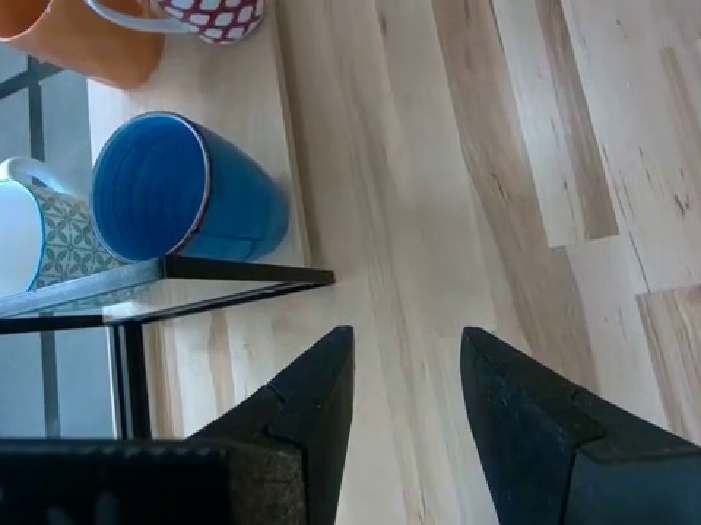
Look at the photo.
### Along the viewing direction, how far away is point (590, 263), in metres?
approximately 0.301 metres

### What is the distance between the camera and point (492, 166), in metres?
approximately 0.333 metres

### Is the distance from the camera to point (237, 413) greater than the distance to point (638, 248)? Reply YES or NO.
NO

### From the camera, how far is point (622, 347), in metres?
approximately 0.288 metres

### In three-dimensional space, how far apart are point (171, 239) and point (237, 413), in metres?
approximately 0.267 metres

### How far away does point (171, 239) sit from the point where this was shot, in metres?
approximately 0.311 metres

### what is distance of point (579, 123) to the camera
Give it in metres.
approximately 0.312 metres

